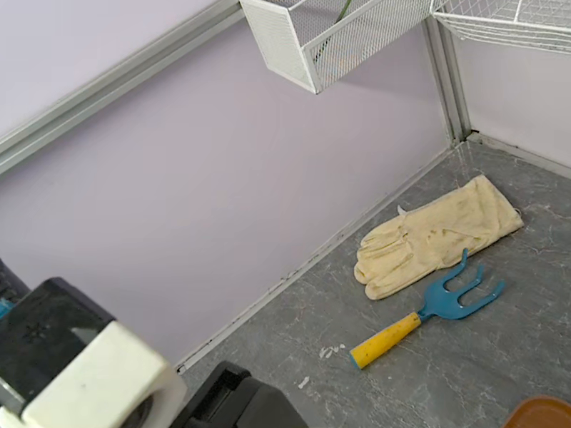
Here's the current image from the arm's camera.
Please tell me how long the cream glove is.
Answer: ~24.5 centimeters
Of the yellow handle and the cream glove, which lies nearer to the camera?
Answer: the yellow handle
